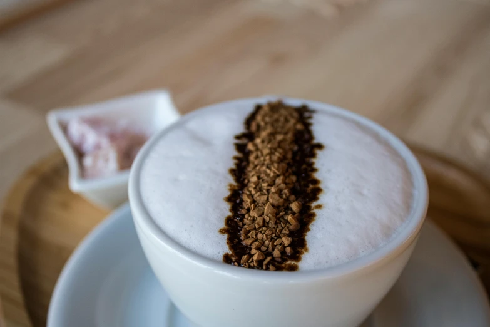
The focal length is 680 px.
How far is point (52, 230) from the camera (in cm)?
29.7
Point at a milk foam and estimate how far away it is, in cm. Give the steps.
Location: (340, 173)
Opposite edges: (141, 173), (412, 197)
Size in pixels = √((412 − 141)² + (197 − 173)²) = 272 px
Actual size ≈ 9.0 cm
Distance from the camera = focal length × actual size ÷ size in pixels = 680 × 9.0 ÷ 272 = 22.5 cm
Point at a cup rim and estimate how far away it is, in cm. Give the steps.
Location: (293, 276)
Opposite edges: (131, 206), (426, 208)
Size in pixels = √((426 − 131)² + (208 − 206)²) = 295 px
Actual size ≈ 9.2 cm
Distance from the camera = focal length × actual size ÷ size in pixels = 680 × 9.2 ÷ 295 = 21.2 cm
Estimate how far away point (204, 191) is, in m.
0.221
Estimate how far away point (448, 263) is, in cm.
26.4
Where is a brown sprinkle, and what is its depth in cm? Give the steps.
Location: (272, 189)
Opposite edges: (261, 268), (283, 104)
Size in pixels = √((283 − 261)² + (268 − 104)²) = 165 px
Actual size ≈ 5.5 cm
Distance from the camera = focal length × actual size ÷ size in pixels = 680 × 5.5 ÷ 165 = 22.7 cm
